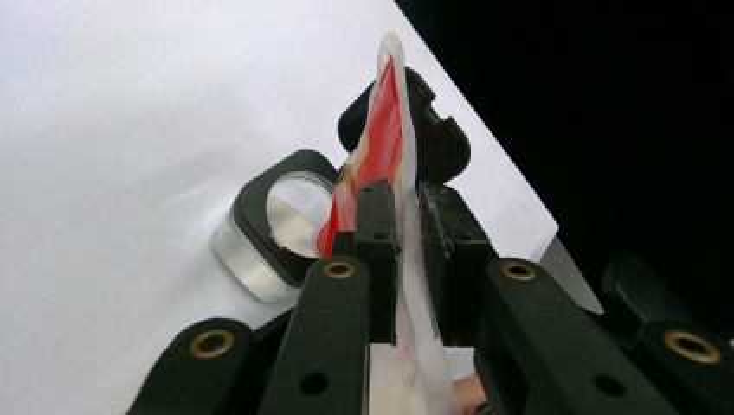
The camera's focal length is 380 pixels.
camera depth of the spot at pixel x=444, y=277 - 8.1 cm
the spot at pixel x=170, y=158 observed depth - 28.0 cm
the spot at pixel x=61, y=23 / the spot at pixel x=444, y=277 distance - 34.1 cm
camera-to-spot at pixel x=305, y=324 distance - 6.1 cm
